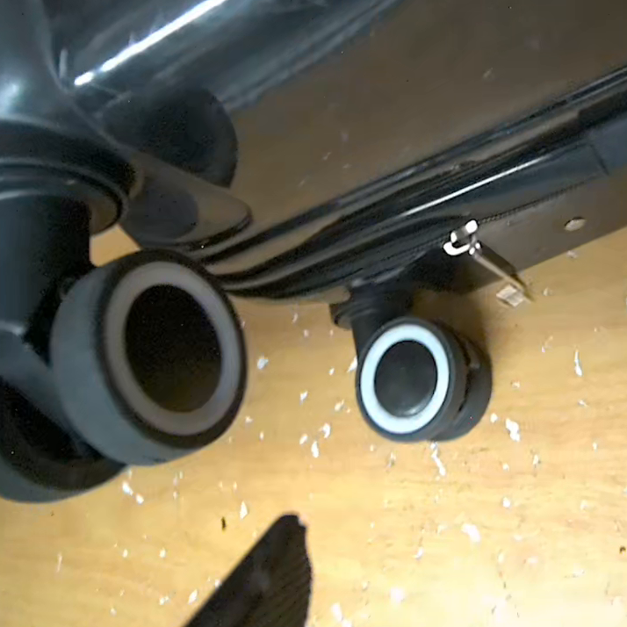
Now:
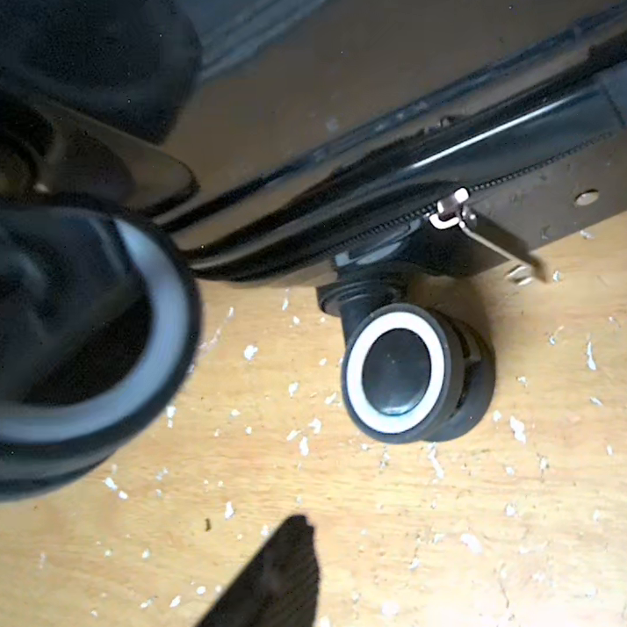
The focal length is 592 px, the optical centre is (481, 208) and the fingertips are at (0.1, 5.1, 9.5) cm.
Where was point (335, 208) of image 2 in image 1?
[362, 237]
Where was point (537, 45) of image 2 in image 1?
[538, 111]
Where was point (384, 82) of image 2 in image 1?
[410, 139]
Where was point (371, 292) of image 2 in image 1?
[379, 308]
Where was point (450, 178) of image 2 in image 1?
[462, 212]
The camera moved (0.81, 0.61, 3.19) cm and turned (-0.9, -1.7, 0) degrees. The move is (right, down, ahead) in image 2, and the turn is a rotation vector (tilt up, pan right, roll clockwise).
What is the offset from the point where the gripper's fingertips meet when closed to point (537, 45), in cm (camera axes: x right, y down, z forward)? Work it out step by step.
Same point in image 1: (538, 111)
Lens distortion: small
With the camera's turn undone = (538, 111) rotated by (0.9, 1.7, 0) degrees = (556, 101)
Disparity in y = 101 - 45 = 56 px
Pixels from centre = 101 - 208 = -107 px
Depth = (focal length × move down - pixels from centre × move ahead) / disparity = (592 × 0.61 - (-107) × 3.19) / 56 = (361.12 - (-341.33)) / 56 = 702.45 / 56 = 12.5 cm
Right of the camera ≈ 1.2 cm
Down from the camera ≈ -3.2 cm
From the fingertips = (right, down, depth) - fingertips = (1.2, -3.2, 12.5) - (0.1, 5.1, 9.5) = (1.1, -8.3, 3.0) cm
Between the fingers? no
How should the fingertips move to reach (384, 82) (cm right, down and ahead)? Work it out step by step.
Same point in image 1: (410, 139)
Lens distortion: small
With the camera's turn undone = (410, 139) rotated by (0.9, 1.7, 0) degrees = (428, 130)
Disparity in y = 130 - 82 = 48 px
Pixels from centre = 130 - 208 = -78 px
Depth = (focal length × move down - pixels from centre × move ahead) / disparity = (592 × 0.61 - (-78) × 3.19) / 48 = (361.12 - (-248.82)) / 48 = 609.94 / 48 = 12.7 cm
Right of the camera ≈ -2.1 cm
Down from the camera ≈ -2.5 cm
From the fingertips = (right, down, depth) - fingertips = (-2.1, -2.5, 12.7) - (0.1, 5.1, 9.5) = (-2.2, -7.6, 3.2) cm
Between the fingers? no
